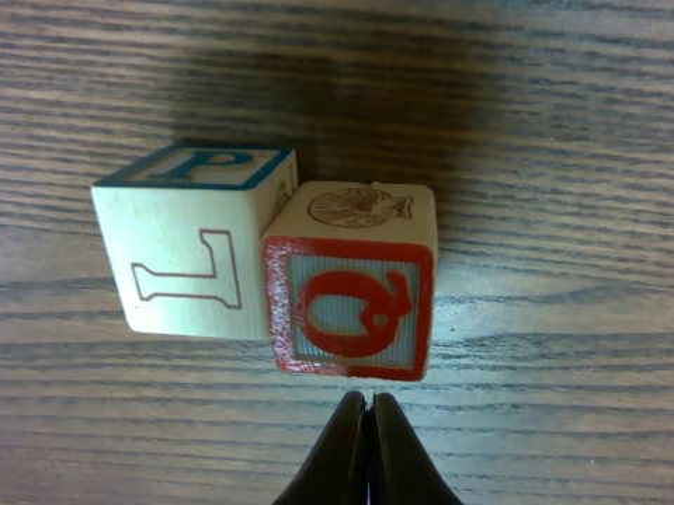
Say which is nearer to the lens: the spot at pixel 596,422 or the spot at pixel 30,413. spot at pixel 596,422
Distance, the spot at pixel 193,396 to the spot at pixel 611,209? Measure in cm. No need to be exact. 13
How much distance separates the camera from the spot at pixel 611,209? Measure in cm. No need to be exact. 10
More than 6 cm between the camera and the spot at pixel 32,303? Yes.
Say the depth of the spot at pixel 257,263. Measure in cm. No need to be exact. 8
